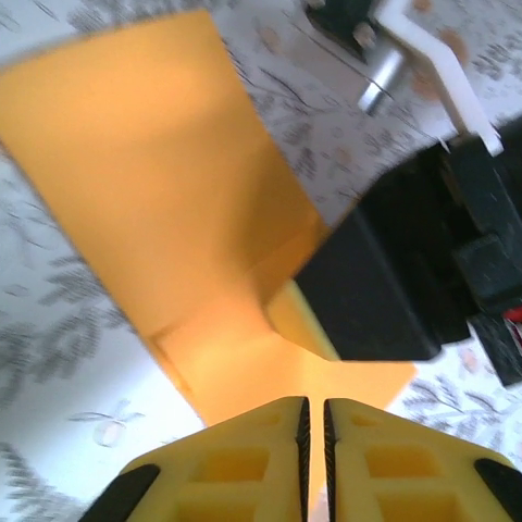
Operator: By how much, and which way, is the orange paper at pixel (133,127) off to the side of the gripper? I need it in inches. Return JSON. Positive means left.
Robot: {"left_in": 2.9}
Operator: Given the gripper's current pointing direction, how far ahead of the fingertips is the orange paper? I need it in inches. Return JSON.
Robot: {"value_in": 4.2}
